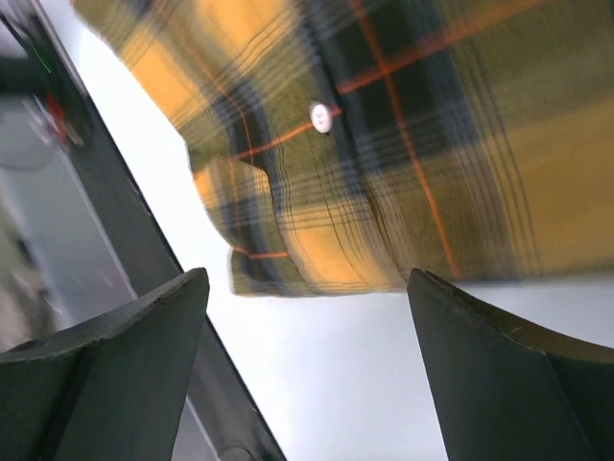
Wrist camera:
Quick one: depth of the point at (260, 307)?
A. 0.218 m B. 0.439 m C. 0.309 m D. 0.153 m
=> C
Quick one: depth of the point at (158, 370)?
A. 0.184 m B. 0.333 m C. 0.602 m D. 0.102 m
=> D
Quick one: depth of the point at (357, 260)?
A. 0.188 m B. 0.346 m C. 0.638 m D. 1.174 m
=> A
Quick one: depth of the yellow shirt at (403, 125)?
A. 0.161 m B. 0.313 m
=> A
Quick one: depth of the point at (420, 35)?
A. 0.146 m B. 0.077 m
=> A
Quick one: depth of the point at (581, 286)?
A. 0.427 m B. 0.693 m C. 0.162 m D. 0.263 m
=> C
